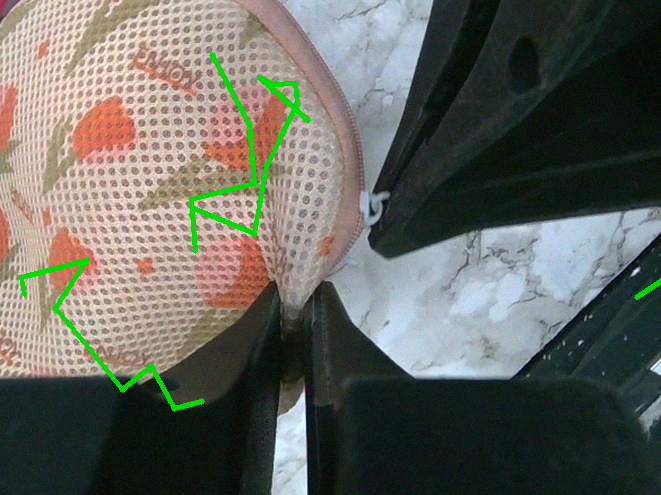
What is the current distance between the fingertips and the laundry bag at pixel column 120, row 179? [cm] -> ~6.3 centimeters
